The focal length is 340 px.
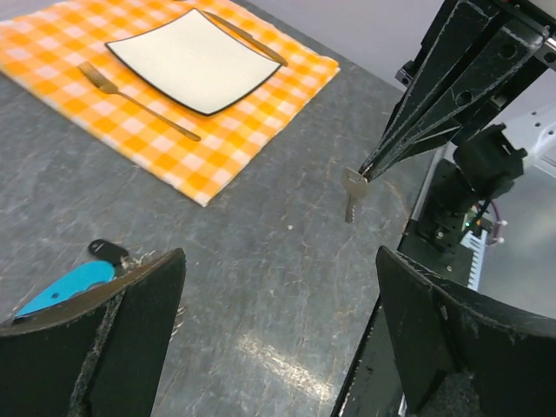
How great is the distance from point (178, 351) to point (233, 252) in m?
0.13

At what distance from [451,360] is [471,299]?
0.060ft

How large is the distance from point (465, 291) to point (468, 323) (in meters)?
0.03

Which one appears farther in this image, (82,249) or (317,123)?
(317,123)

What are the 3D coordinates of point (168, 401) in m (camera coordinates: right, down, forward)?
(-0.112, 0.188, 0.330)

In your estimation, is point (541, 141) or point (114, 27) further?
point (114, 27)

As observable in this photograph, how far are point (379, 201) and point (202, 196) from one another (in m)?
0.28

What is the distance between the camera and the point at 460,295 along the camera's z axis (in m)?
0.09

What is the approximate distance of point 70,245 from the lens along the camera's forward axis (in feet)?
1.26

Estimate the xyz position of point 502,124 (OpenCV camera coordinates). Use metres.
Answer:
(0.301, -0.117, 0.462)

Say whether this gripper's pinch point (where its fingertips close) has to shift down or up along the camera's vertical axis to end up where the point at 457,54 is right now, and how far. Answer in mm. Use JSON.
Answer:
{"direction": "up", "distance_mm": 112}

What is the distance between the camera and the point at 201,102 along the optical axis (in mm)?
531

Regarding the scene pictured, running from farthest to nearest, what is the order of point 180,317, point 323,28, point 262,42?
point 323,28 → point 262,42 → point 180,317

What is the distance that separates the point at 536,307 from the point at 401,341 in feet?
1.75

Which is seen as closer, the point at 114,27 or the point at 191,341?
the point at 191,341

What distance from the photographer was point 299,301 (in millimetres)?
420

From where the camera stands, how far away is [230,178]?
1.573 feet

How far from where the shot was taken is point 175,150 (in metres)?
0.48

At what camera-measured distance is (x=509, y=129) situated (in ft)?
1.50

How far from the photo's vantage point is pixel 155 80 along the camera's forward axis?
20.98 inches

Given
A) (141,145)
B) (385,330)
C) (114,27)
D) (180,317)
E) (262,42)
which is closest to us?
(180,317)

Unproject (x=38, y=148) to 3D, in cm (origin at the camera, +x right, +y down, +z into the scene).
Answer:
(-31.7, -8.0, 43.6)

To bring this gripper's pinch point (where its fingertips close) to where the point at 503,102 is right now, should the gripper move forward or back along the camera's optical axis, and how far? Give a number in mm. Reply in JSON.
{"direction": "forward", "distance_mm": 77}

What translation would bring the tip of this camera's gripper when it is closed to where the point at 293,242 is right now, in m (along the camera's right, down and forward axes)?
(0.016, 0.026, 0.314)

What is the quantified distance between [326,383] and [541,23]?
36.5 centimetres

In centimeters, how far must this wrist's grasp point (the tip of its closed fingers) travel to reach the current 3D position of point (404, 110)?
14.2

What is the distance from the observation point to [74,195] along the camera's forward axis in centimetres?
41.6
